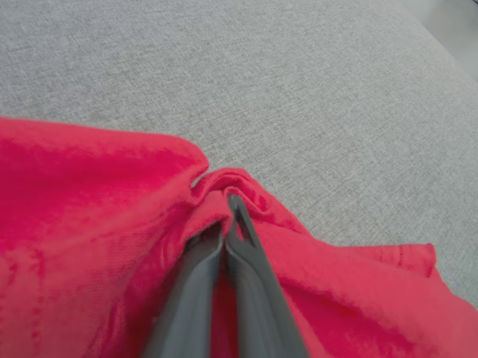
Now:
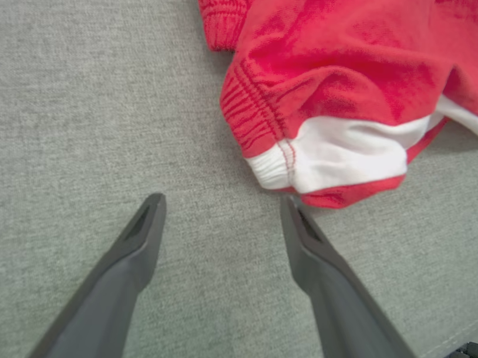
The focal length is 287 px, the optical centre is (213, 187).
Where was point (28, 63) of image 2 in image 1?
out of view
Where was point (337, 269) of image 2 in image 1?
on the gripper
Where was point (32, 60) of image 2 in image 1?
out of view
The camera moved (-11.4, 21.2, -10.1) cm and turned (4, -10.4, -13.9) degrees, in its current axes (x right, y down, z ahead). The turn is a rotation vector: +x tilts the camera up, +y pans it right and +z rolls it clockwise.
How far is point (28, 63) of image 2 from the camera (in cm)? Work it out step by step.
Match in image 1: out of view, so can't triangulate
Depth ≈ 11.6 cm
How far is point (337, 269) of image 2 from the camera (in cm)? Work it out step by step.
Match in image 1: it moves with the camera, so can't triangulate
Depth ≈ 7.2 cm
